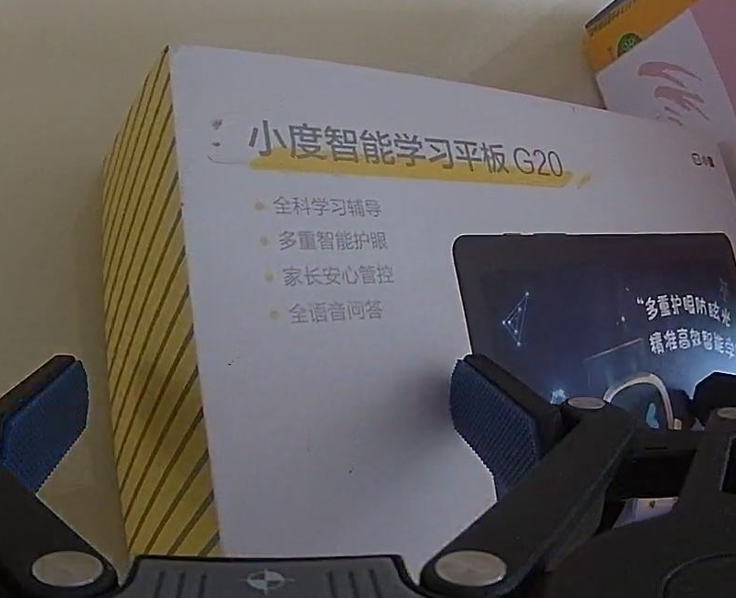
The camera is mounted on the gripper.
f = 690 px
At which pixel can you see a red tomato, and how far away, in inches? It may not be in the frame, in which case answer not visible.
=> not visible
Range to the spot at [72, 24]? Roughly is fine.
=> 8 inches
